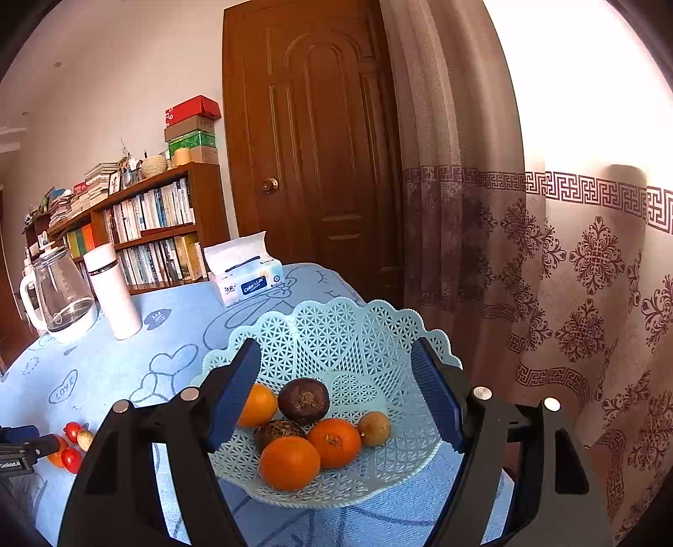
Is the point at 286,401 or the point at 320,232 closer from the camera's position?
the point at 286,401

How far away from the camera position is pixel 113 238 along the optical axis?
1.06 meters

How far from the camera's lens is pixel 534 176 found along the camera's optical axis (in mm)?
393

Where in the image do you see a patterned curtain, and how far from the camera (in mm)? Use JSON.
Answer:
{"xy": [547, 273], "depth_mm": 354}

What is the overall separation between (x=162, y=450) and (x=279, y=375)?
0.14m

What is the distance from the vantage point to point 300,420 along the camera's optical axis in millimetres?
180

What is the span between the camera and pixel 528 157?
397mm

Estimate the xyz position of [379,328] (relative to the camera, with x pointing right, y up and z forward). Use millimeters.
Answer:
(46, -53, 256)

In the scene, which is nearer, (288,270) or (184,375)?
(184,375)

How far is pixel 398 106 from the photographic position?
30.06 inches

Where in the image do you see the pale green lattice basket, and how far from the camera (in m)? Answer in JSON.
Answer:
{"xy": [357, 336], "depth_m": 0.266}

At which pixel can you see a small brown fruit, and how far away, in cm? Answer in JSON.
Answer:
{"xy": [374, 428], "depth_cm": 16.0}

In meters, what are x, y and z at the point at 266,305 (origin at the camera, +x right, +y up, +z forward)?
(-0.107, -0.047, 0.403)

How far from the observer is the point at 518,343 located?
0.52 metres

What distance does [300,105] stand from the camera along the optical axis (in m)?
0.97

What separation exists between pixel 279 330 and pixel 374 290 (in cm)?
100.6

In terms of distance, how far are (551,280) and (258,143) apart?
1.19 meters

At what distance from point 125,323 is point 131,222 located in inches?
41.23

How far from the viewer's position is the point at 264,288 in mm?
453

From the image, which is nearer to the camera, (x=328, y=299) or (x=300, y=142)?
(x=328, y=299)
